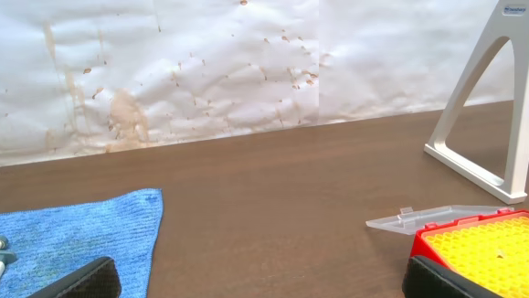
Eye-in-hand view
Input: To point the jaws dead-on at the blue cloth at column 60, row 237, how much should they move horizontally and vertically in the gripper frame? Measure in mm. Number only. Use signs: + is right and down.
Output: (-257, 172)
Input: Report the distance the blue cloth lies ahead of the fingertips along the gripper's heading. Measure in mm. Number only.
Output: 204
